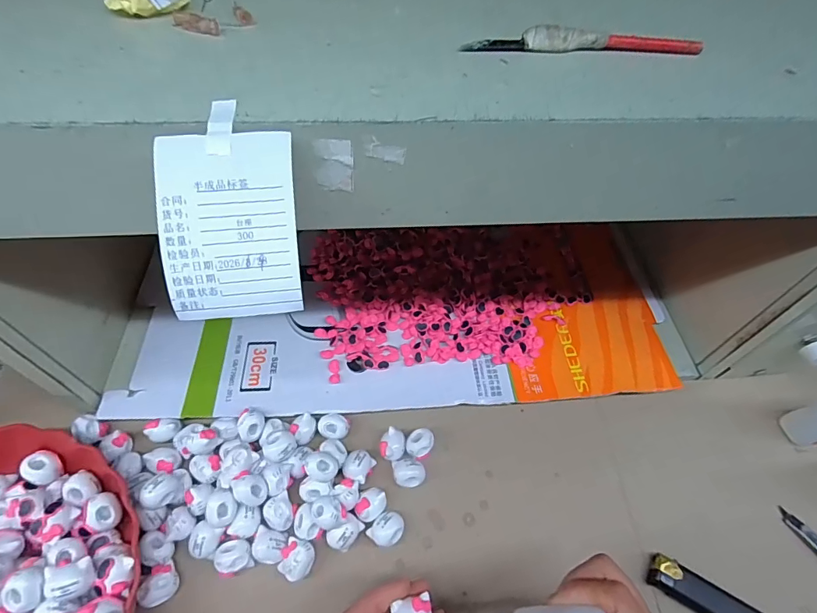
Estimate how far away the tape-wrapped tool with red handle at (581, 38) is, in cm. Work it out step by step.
Edges: (467, 42), (703, 46)
True size ≈ 11.6 cm
Apparent size = √((703 - 467)² + (46 - 42)²) = 236 px
Focal length ≈ 440 px
Distance from the camera = focal length × true size / apparent size = 440 × 11.6 / 236 = 21.6 cm
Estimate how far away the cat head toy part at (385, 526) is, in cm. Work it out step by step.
Edges: (374, 543), (401, 516)
True size ≈ 3.0 cm
Apparent size = √((401 - 374)² + (543 - 516)²) = 38 px
Distance from the camera = focal length × true size / apparent size = 440 × 3.0 / 38 = 34.7 cm
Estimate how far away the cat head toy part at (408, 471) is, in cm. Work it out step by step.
Edges: (392, 473), (426, 473)
True size ≈ 2.8 cm
Apparent size = 426 - 392 = 34 px
Distance from the camera = focal length × true size / apparent size = 440 × 2.8 / 34 = 36.2 cm
